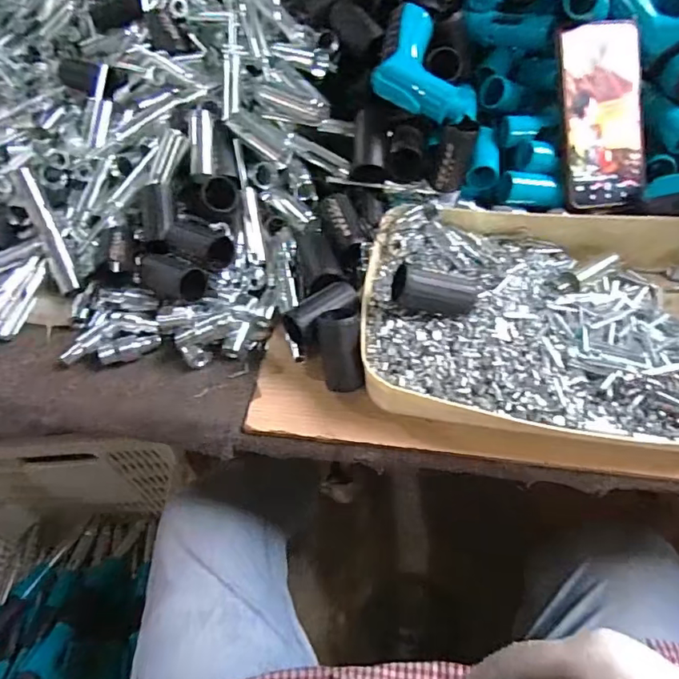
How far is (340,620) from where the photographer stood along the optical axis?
861 millimetres

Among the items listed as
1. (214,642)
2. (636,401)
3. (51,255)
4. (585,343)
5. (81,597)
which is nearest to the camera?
(636,401)

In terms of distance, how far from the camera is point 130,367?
45.2cm

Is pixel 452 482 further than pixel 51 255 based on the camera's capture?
Yes

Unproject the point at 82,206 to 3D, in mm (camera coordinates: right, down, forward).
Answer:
(-276, -143, 536)

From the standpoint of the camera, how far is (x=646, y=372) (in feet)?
1.229

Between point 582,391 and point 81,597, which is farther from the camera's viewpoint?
point 81,597

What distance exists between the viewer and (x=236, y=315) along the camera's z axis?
446mm

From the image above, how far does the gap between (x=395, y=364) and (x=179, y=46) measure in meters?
0.463

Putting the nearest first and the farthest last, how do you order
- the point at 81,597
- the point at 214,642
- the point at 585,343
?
the point at 585,343, the point at 214,642, the point at 81,597

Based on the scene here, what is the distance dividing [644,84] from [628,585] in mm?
473

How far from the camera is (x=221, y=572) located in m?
0.479

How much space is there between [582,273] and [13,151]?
592 millimetres

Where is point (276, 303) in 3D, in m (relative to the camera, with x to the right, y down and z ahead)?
(-0.059, -0.034, 0.467)

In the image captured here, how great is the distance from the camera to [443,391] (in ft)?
1.222

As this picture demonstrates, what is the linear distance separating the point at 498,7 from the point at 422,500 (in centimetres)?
75.7

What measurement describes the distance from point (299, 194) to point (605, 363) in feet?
1.043

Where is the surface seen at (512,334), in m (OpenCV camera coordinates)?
(0.138, -0.004, 0.401)

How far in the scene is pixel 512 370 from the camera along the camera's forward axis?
37.8cm

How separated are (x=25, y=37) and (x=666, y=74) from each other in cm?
79.9

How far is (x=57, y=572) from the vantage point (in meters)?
0.844

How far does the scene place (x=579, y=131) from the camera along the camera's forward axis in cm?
46.4
